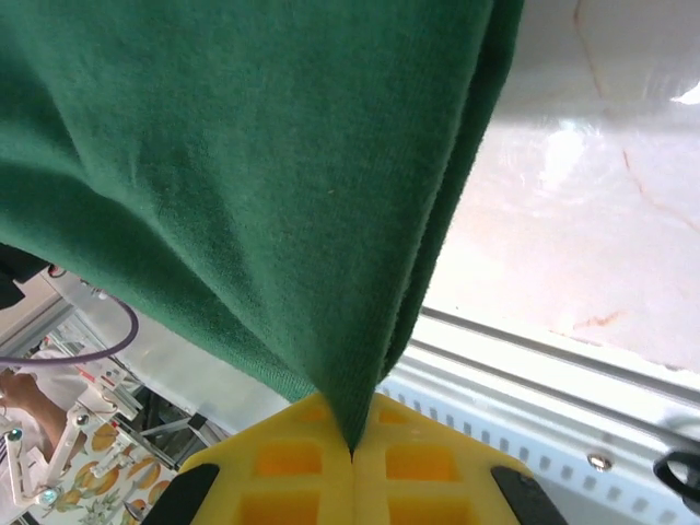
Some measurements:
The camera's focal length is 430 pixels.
Q1. hey which is further back, the point at column 174, row 120 or the point at column 489, row 440
(A) the point at column 174, row 120
(B) the point at column 489, row 440
A1. (B) the point at column 489, row 440

Q2. Depth to the point at column 675, row 217, please.
(A) 2.1 inches
(B) 4.4 inches
A2. (B) 4.4 inches

Q3. Compute the depth of the point at column 131, row 102 in camera coordinates.
(A) 8.0 inches
(B) 5.0 inches
A3. (B) 5.0 inches

Q4. Which one is closer up, the point at column 146, row 113 or the point at column 187, row 407?
(A) the point at column 146, row 113
(B) the point at column 187, row 407
A4. (A) the point at column 146, row 113

Q5. the camera and the point at column 316, row 212 more than 8.9 inches apart?
(A) No
(B) Yes
A5. (A) No

Q6. How much distance lies between the point at column 174, row 120 and the point at column 316, row 212, point to point?
(A) 3.8 inches
(B) 2.3 inches
A6. (B) 2.3 inches

Q7. Give an estimate of the distance between the point at column 131, row 102 and the point at column 146, row 113.
A7. 0.3 inches

